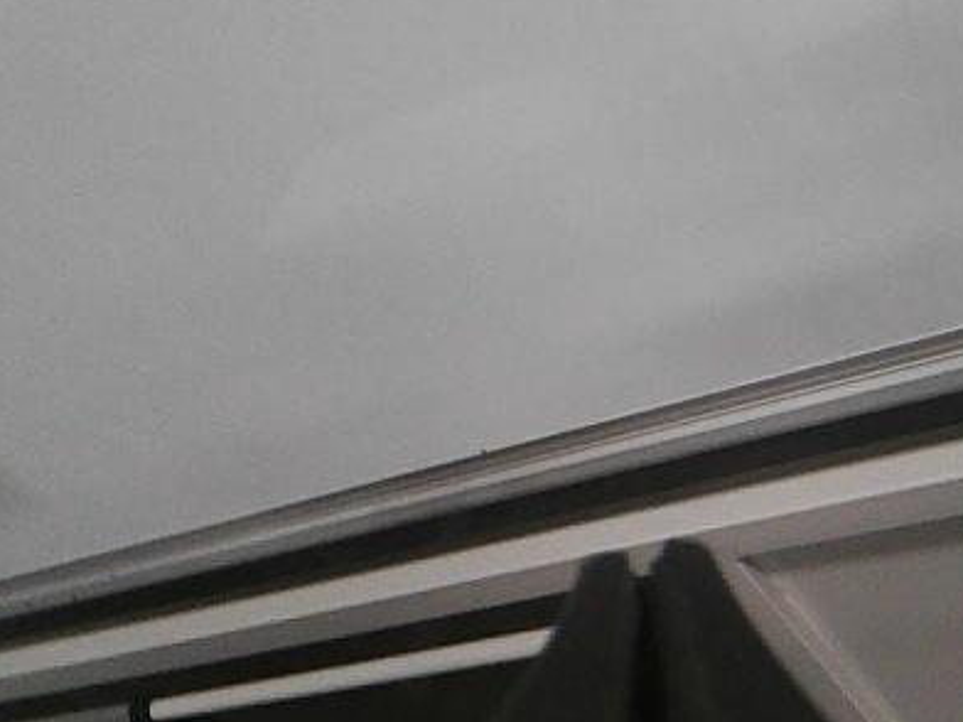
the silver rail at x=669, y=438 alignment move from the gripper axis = 7 mm to the right; 87 mm down
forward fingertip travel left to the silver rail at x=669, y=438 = 216 mm
